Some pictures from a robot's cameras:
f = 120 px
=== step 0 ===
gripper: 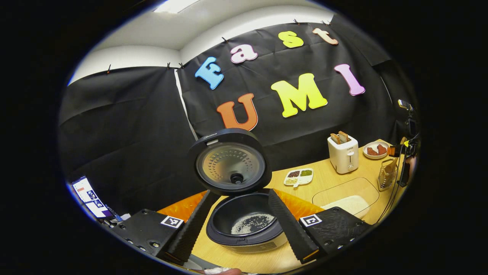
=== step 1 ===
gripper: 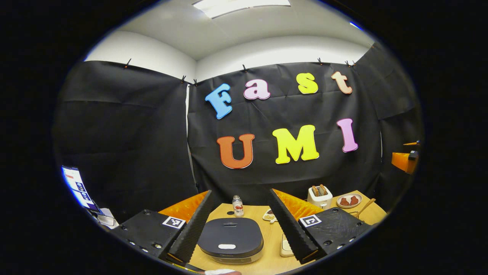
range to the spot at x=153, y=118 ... 74.7 centimetres
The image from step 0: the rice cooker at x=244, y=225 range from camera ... 28.3 centimetres
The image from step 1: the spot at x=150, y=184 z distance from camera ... 65.2 centimetres
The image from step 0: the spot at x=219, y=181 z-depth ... 34.8 centimetres
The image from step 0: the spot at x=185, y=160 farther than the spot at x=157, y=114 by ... 13.9 centimetres
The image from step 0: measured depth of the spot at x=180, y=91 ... 97.5 centimetres
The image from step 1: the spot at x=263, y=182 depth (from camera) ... 82.1 centimetres
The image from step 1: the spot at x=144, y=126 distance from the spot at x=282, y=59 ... 160.6 centimetres
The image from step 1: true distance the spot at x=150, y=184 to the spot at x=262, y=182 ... 85.4 centimetres
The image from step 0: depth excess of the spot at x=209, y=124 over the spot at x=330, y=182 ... 58.0 centimetres
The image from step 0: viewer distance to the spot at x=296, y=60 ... 61.8 centimetres
